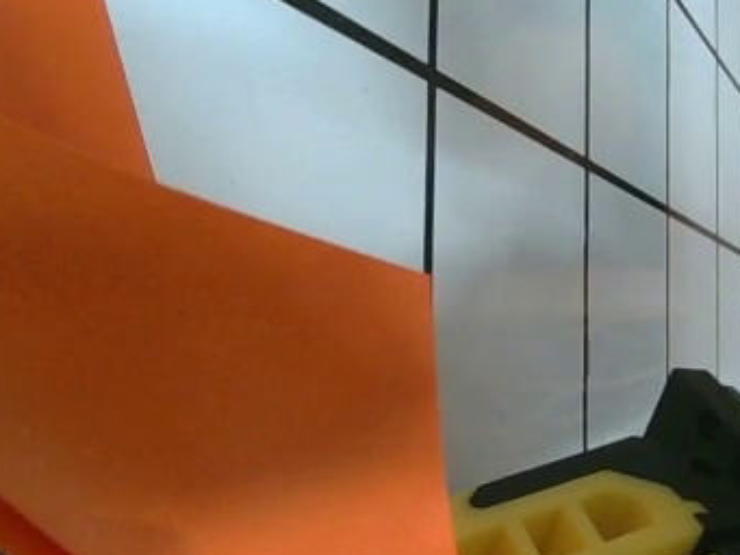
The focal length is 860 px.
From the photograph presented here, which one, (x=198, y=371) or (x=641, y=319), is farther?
(x=641, y=319)

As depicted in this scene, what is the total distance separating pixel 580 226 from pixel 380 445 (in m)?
0.18

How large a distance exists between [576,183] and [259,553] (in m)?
0.18

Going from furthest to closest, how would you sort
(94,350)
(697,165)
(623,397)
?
(697,165) > (623,397) > (94,350)

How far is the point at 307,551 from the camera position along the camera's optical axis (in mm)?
119

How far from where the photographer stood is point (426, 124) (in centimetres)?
19.5

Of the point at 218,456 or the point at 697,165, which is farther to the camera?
the point at 697,165

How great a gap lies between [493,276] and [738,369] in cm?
32.8

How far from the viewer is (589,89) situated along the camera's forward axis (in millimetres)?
282

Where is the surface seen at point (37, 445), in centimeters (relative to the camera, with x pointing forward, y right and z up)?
(10.5, -3.8, -2.0)

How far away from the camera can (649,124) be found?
340mm

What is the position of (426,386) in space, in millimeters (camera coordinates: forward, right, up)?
(113, 8, -14)

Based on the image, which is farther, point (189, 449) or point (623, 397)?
point (623, 397)

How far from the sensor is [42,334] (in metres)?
0.10

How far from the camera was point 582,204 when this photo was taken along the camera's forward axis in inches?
10.85

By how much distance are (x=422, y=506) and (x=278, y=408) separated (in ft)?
0.08

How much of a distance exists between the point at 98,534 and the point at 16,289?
0.110ft

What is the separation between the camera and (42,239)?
98mm

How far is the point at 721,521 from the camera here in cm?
13.8

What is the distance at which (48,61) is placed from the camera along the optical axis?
0.374 feet

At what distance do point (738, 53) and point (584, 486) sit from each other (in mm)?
438

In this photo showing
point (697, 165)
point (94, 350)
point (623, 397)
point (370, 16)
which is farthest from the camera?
point (697, 165)

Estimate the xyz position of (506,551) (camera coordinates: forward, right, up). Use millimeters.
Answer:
(138, 23, -45)
